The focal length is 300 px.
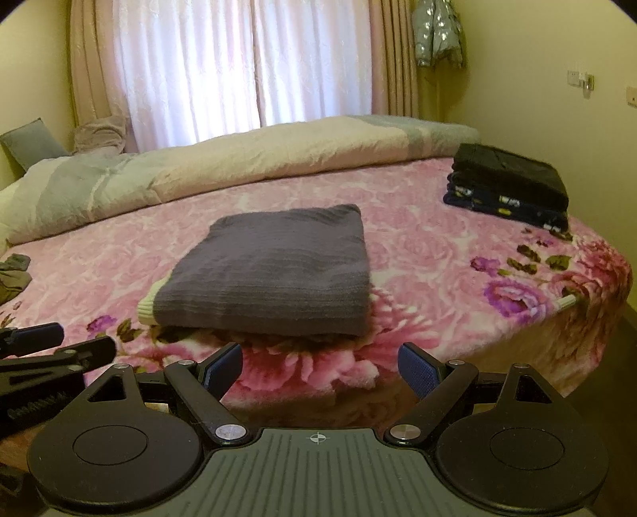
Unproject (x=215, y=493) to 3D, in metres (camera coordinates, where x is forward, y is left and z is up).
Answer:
(0.036, 0.017, -0.036)

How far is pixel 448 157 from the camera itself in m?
0.95

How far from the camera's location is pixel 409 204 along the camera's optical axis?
64.1 centimetres

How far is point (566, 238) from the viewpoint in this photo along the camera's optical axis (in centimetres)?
45.9

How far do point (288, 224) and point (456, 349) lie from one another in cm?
28.4

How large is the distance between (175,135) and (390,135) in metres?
1.32

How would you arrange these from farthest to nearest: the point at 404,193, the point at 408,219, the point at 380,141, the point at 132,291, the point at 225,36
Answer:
the point at 225,36 > the point at 380,141 > the point at 404,193 > the point at 408,219 > the point at 132,291

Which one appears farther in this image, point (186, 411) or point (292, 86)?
point (292, 86)

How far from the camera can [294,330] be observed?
307 millimetres

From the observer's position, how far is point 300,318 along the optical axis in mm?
299

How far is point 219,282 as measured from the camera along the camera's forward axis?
31.0cm

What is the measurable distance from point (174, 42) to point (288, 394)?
75.70 inches

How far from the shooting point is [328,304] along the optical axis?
11.69 inches

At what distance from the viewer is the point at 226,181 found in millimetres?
842

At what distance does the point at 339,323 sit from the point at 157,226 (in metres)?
0.58

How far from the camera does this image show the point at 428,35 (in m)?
1.37

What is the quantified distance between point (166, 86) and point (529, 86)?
83.65 inches

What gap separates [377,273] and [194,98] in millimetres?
1652

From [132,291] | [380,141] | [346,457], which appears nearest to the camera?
[346,457]

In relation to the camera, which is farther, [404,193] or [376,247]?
[404,193]

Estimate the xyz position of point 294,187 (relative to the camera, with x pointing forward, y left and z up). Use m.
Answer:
(0.785, 0.072, 0.235)

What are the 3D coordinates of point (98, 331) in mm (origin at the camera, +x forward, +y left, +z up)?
(352, 343, -91)

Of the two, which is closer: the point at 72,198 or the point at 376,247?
the point at 376,247
